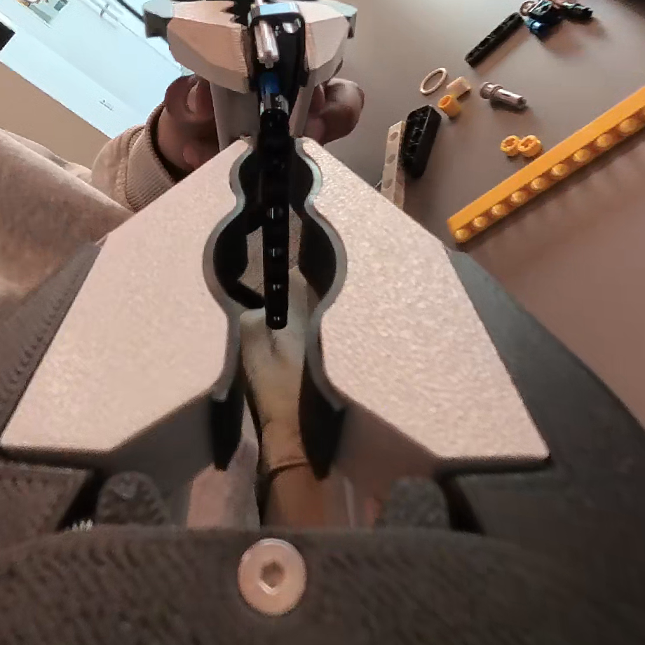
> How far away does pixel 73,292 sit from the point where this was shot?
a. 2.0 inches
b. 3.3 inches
b
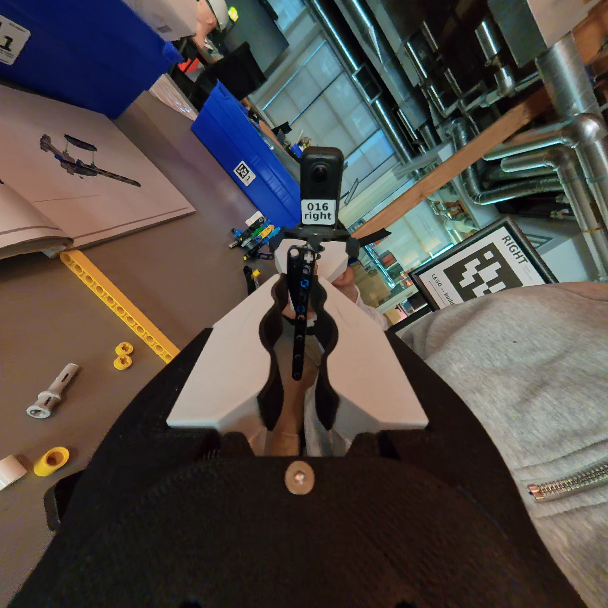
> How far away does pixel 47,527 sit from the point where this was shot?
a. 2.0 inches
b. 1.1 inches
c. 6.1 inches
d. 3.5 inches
d
